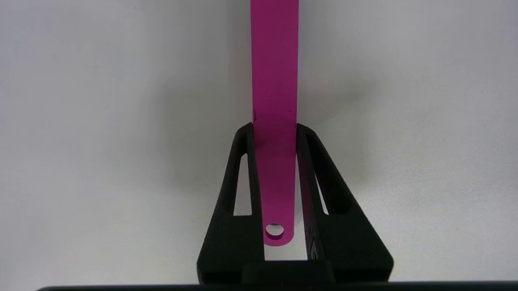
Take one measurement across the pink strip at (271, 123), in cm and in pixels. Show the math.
Physical span ≈ 1.9 cm
Edge pixels: (253, 123), (296, 123)
Span in pixels = 296 − 253 = 43 px
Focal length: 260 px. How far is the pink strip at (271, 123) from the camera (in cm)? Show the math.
Depth = focal length × physical span ÷ span in pixels = 260 × 1.9 ÷ 43 = 11.5 cm
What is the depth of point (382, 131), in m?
0.13
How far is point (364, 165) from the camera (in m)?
0.13
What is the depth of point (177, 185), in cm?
14.2
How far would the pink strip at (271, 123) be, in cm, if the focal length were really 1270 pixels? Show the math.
Depth = focal length × physical span ÷ span in pixels = 1270 × 1.9 ÷ 43 = 56.1 cm
